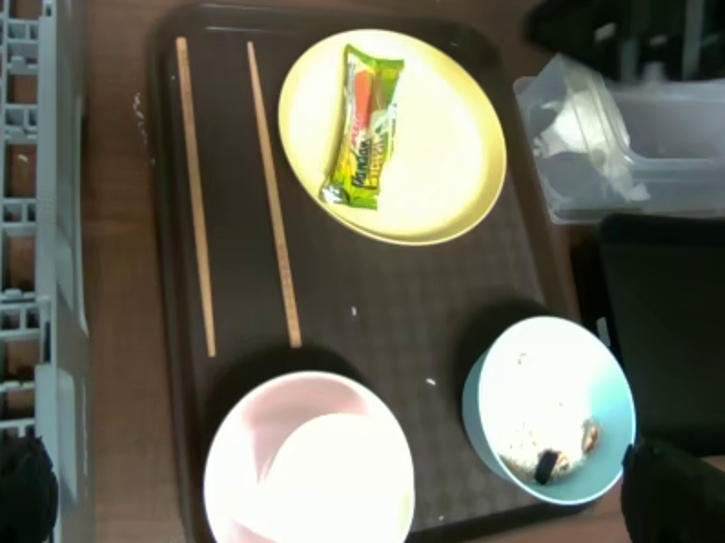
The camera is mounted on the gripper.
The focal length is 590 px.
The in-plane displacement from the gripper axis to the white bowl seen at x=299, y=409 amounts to 2.0 cm left and 15.9 cm down.
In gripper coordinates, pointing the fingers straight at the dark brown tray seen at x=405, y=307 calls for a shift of 5.1 cm right and 14.3 cm down.
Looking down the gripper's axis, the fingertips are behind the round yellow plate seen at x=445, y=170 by 38.4 cm.
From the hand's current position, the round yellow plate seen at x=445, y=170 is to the right.
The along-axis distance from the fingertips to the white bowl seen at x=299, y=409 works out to 20.6 cm.
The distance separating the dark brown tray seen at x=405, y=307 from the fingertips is 33.4 cm.
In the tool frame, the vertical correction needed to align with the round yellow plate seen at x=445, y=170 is 6.8 cm down.
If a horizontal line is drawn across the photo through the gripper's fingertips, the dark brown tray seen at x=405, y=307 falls above it.
